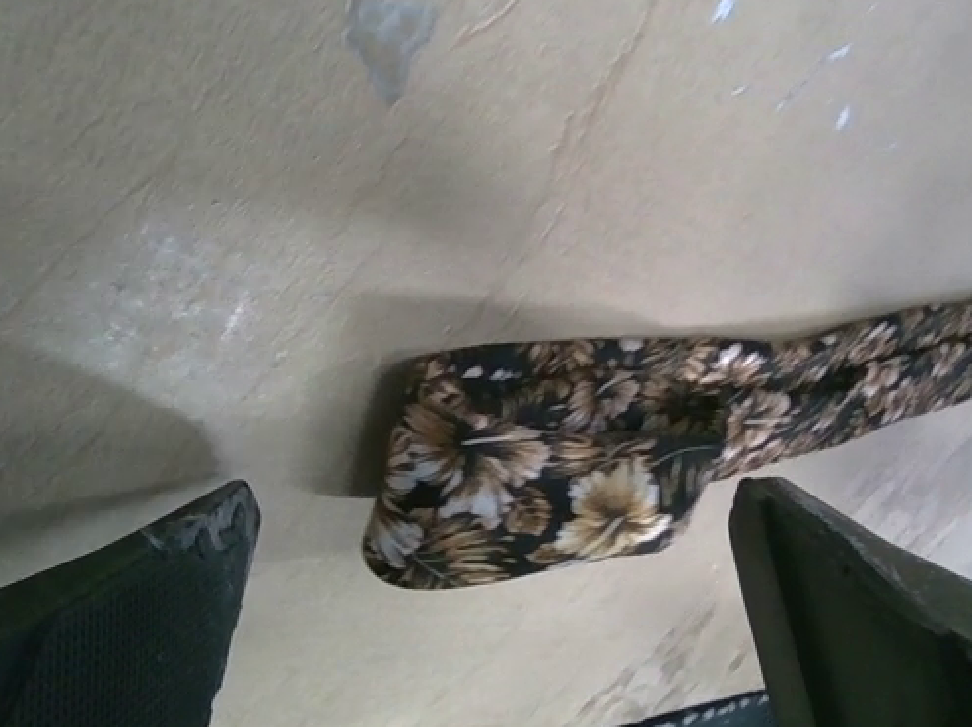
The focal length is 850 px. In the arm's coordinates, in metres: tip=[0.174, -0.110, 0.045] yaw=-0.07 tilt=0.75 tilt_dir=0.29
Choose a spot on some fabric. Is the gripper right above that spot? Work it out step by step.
Fabric: pixel (562, 438)
Going straight down, the gripper lands at: (455, 450)
Offset right in the picture: about 0.021 m
Offset up in the picture: about -0.005 m
Picture right, in the arm's axes = (cos(yaw), sin(yaw)) = (cos(-0.07), sin(-0.07)) = (0.998, -0.070)
Picture up, in the arm's axes = (-sin(yaw), cos(yaw)) = (0.070, 0.998)
Move = offset right * picture right + offset up * picture up = 0.021 * (0.998, -0.070) + (-0.005) * (0.070, 0.998) = (0.021, -0.006) m
Target = tip + move = (0.174, -0.110) + (0.021, -0.006) = (0.195, -0.116) m
Distance to move = sqrt(0.021^2 + (-0.006)^2) = 0.022 m
Lined up (within 0.02 m)? 0.022 >= 0.02, so no
